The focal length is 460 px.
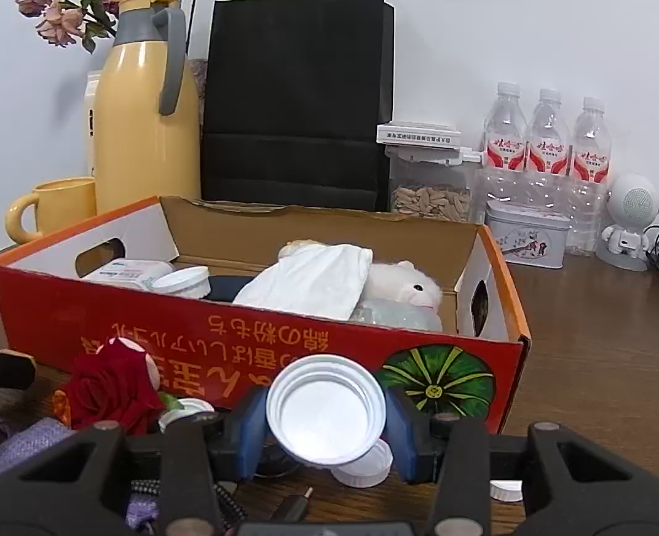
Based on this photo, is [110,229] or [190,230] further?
[190,230]

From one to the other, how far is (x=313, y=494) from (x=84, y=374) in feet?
0.418

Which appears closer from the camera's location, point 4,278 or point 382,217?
point 4,278

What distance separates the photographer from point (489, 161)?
58.8cm

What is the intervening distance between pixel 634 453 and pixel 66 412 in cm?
32.0

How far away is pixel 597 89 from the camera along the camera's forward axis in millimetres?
557

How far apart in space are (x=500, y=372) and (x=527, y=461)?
112mm

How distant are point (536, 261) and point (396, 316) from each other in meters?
0.356

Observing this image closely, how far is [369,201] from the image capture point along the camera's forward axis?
22.97 inches

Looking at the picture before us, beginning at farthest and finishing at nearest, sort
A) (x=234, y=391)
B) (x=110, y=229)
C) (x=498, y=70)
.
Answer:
1. (x=498, y=70)
2. (x=110, y=229)
3. (x=234, y=391)

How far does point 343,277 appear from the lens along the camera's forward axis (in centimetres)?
27.2

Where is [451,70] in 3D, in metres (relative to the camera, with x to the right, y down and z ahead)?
(0.179, -0.291, 0.612)

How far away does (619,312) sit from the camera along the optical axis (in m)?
0.403

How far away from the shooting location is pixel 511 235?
0.526m

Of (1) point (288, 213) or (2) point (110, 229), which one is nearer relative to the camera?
(2) point (110, 229)

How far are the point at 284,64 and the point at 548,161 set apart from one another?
379 mm

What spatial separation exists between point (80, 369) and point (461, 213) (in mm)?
459

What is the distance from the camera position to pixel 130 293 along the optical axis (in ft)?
0.727

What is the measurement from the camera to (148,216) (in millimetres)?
438

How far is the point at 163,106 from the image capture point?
0.475m

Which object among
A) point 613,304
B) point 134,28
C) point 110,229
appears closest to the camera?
point 110,229

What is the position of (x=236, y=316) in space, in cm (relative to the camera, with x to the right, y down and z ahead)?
(-4.3, 2.3, 21.0)

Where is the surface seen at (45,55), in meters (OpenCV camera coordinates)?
(-0.620, -0.474, 0.784)
